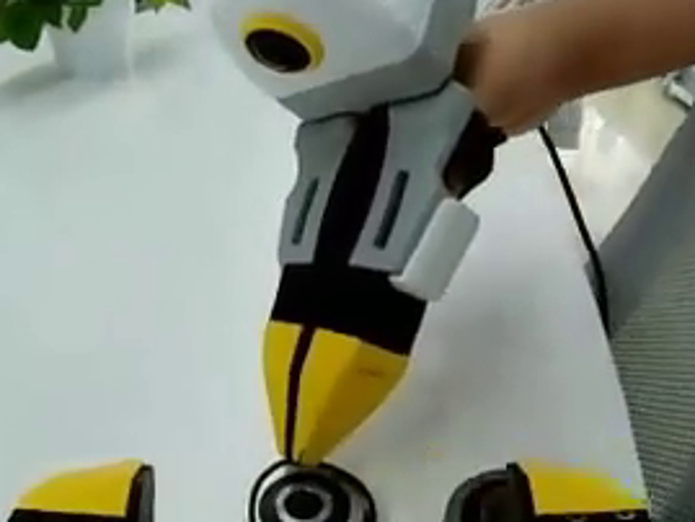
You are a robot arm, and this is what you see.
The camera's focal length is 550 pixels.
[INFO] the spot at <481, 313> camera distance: 29 cm
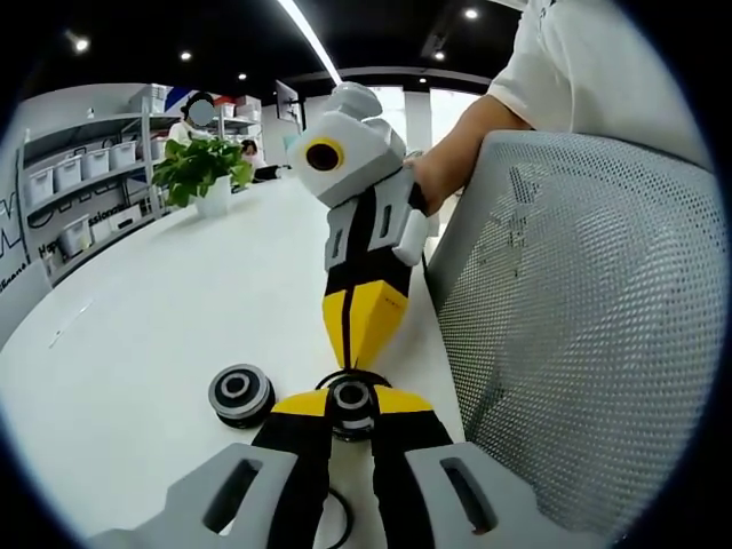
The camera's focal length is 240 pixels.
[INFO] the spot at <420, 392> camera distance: 14 cm
